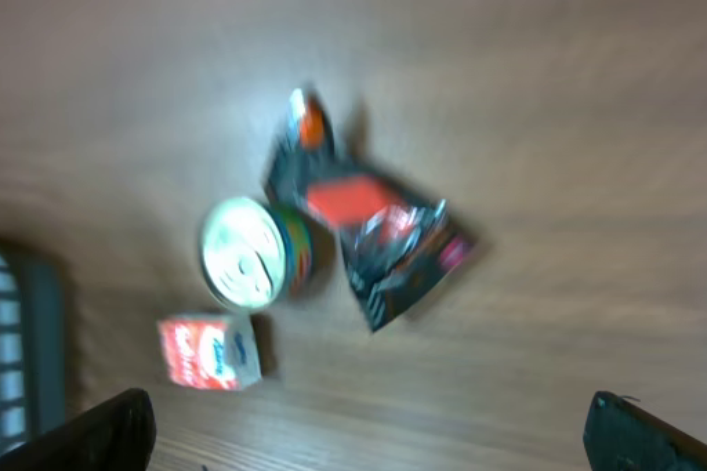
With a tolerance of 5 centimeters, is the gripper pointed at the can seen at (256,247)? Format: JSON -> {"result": false}
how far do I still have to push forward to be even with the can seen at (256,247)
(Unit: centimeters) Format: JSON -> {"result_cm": 18.6}
